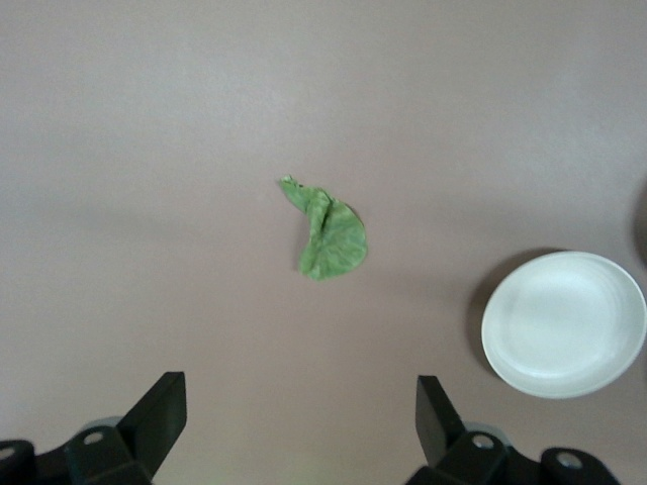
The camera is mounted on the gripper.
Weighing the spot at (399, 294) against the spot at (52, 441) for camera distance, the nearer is the spot at (399, 294).
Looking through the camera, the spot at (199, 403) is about 59.3cm away.
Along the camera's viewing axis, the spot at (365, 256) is 51.5cm out.
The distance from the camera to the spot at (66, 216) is 54.1cm.
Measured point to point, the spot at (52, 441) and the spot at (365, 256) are 59.6cm apart.
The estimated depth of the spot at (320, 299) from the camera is 53.7cm.
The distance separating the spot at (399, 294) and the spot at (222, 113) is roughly 32.7cm.
